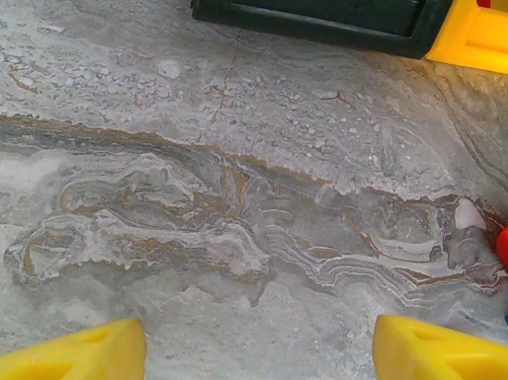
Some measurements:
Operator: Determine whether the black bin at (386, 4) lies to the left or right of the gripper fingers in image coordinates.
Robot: right
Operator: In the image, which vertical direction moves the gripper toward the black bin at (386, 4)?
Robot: up
